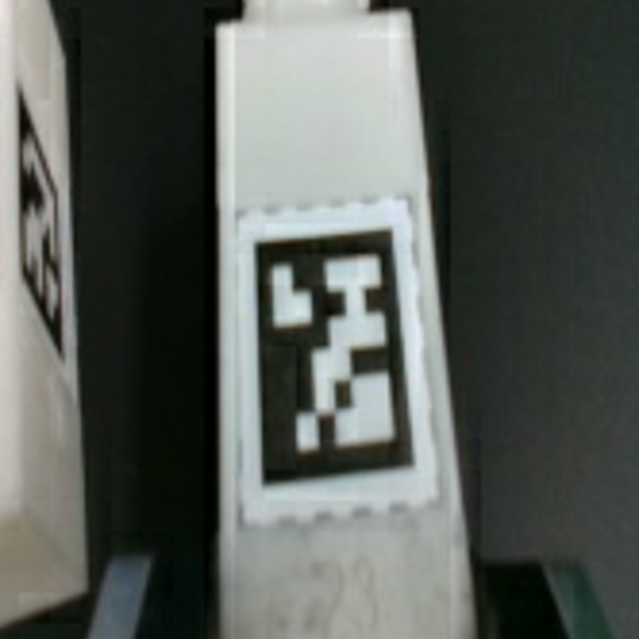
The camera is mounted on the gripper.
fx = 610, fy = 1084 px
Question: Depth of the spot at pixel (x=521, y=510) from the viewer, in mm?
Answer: Close to 107 millimetres.

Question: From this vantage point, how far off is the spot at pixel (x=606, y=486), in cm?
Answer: It's 11.0 centimetres away.

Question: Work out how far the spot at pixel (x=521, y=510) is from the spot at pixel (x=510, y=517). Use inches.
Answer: I get 0.1 inches.

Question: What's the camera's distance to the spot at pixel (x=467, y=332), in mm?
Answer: Around 115 millimetres.

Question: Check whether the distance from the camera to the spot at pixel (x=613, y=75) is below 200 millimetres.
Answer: yes

